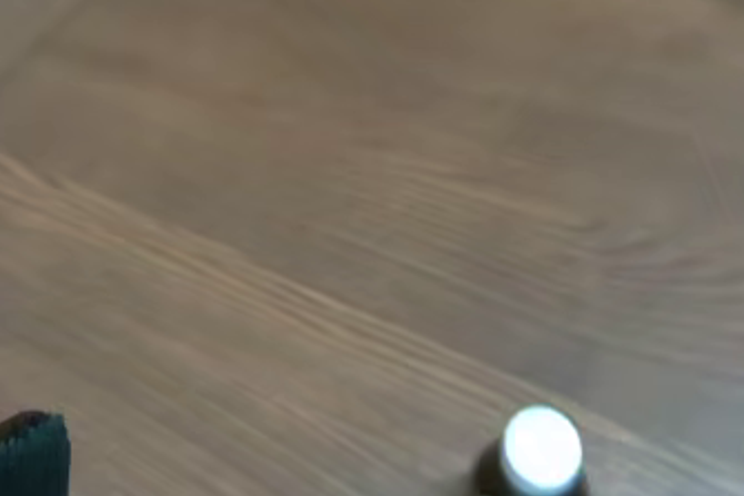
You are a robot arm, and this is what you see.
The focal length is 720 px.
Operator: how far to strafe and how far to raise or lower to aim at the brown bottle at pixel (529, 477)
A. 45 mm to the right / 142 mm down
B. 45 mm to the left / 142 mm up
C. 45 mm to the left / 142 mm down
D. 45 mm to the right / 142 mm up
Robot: A
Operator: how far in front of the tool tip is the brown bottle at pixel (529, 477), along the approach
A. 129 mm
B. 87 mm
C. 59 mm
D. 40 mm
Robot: A
